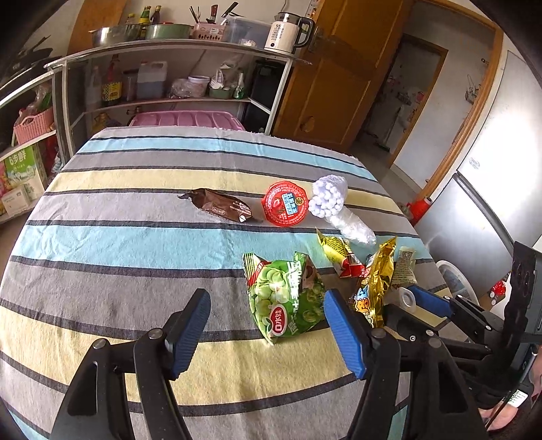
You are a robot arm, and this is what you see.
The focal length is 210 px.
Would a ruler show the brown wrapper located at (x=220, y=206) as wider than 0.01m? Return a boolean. true
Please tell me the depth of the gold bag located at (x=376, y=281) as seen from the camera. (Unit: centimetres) 14.7cm
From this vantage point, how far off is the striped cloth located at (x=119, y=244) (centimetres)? 14.6cm
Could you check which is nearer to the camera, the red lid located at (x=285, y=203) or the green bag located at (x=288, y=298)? the green bag
